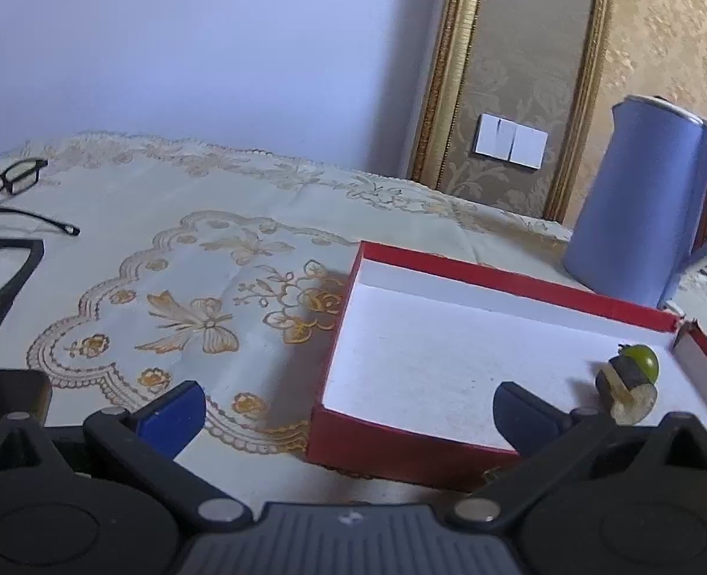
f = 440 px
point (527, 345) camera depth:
0.297 meters.
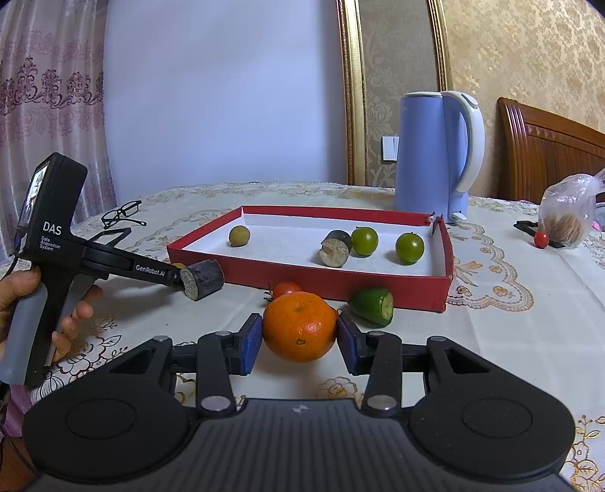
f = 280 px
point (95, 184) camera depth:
1.190 meters.
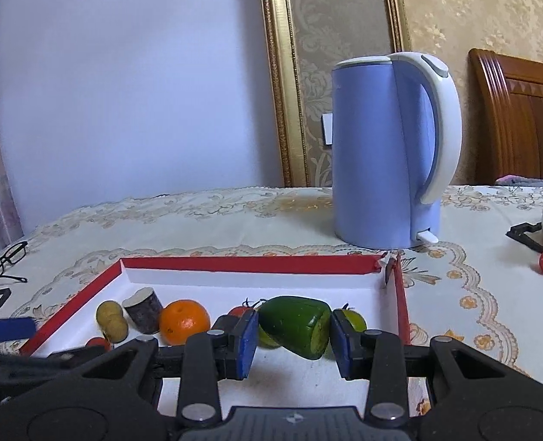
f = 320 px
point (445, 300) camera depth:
0.260 meters.
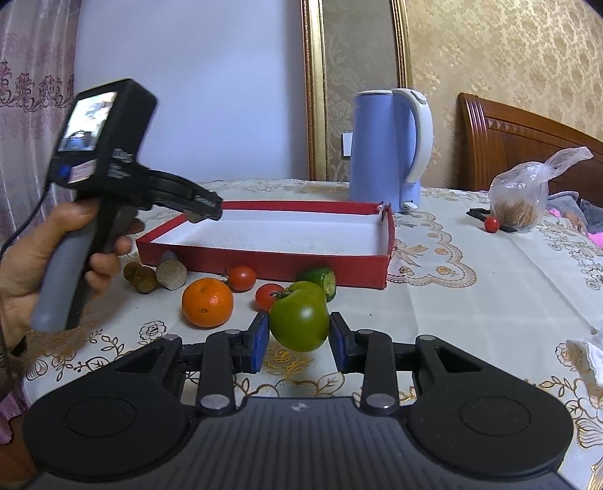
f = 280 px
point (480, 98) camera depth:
0.864 meters.
